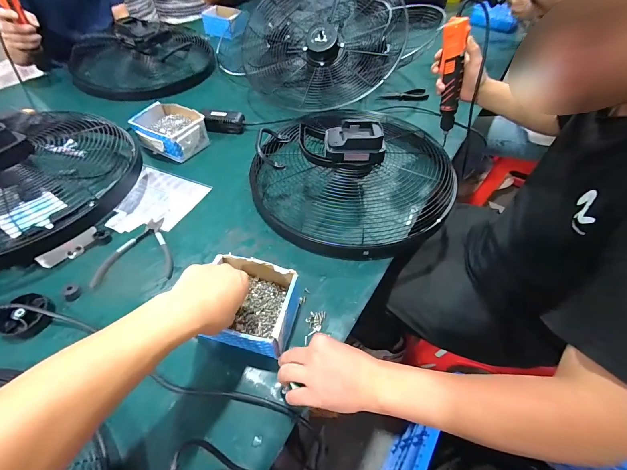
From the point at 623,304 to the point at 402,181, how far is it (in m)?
0.453

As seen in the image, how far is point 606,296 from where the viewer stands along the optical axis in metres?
0.309

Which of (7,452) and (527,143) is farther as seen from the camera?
(527,143)

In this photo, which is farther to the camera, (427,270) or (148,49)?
(148,49)

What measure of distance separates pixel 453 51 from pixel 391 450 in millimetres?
1066

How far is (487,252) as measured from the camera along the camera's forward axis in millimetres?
616

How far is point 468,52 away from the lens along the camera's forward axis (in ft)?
2.060

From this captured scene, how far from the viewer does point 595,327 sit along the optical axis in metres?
0.305

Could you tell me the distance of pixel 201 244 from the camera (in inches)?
22.04

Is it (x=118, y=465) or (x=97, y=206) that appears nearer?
(x=118, y=465)

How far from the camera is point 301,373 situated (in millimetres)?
356

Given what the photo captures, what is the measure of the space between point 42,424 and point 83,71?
108.7cm

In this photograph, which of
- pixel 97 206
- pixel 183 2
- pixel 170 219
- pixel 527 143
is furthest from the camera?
pixel 183 2

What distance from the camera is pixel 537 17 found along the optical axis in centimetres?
55.4

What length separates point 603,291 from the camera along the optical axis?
1.032 feet

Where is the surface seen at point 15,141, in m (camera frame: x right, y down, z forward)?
(-0.520, -0.163, 0.531)

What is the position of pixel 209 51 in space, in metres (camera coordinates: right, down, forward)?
(-0.346, -0.609, 1.014)

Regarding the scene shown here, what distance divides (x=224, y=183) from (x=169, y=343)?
469 millimetres

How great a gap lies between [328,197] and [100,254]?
44.0 cm

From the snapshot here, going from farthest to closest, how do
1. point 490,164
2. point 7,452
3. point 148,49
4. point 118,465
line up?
point 490,164, point 148,49, point 118,465, point 7,452

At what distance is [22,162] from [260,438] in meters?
0.638

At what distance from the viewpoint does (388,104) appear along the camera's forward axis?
2.908ft

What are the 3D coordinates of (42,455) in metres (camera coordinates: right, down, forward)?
(-0.180, 0.146, 0.202)
